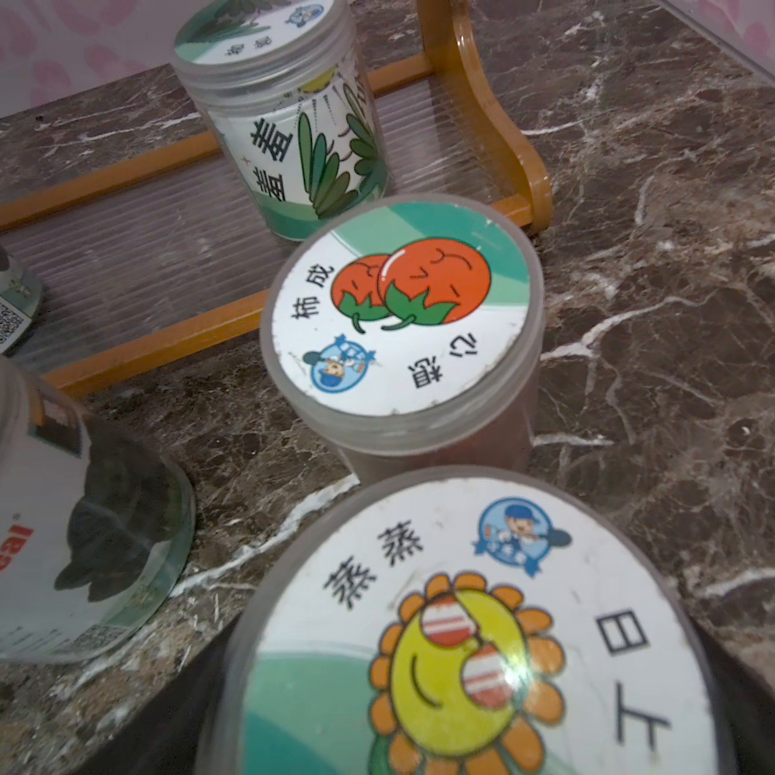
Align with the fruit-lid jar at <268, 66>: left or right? It's left for the fruit-lid jar at <268, 66>.
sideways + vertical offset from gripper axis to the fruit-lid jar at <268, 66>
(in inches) Move 3.1 in to the left and 4.7 in up.
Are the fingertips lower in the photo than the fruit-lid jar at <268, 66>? Yes.
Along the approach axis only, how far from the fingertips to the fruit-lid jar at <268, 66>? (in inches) Roughly 6.2 in.
